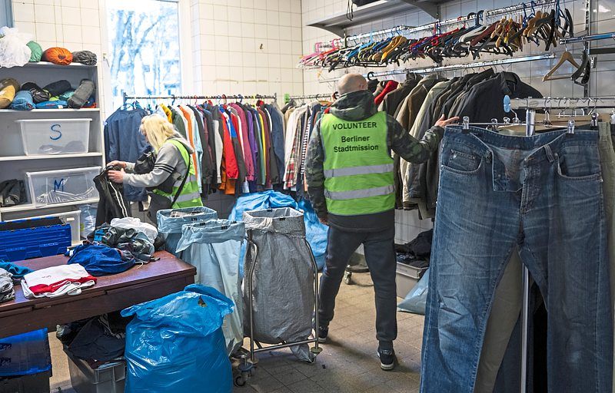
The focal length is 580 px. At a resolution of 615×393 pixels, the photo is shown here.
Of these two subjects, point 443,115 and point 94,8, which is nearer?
point 443,115

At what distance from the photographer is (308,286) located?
321 cm

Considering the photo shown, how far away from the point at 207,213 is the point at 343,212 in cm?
79

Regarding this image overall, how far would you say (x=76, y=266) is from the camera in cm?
260

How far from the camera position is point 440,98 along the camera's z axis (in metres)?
3.88

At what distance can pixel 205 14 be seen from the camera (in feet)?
19.2

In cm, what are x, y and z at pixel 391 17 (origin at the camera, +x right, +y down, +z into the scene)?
(73, -155, 505)

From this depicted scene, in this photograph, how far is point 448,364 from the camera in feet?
6.64

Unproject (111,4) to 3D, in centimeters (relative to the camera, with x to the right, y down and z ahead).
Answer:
(-187, -184, 557)

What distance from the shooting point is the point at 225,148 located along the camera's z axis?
17.4 feet

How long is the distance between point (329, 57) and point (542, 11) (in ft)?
5.81

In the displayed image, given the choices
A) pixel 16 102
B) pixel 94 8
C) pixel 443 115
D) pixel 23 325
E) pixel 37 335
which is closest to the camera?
pixel 23 325

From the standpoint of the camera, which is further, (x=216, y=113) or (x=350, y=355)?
(x=216, y=113)

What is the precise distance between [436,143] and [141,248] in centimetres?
171

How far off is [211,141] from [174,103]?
78 centimetres

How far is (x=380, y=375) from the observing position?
10.5ft

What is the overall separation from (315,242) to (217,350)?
2547 mm

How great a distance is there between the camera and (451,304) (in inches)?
79.0

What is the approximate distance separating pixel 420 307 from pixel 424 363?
2006 millimetres

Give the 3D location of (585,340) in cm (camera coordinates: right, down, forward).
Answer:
(86, 45, 182)

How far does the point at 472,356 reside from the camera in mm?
1973

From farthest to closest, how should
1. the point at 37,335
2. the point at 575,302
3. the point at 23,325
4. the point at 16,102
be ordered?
the point at 16,102 > the point at 37,335 > the point at 23,325 > the point at 575,302

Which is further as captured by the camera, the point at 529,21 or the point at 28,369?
the point at 529,21
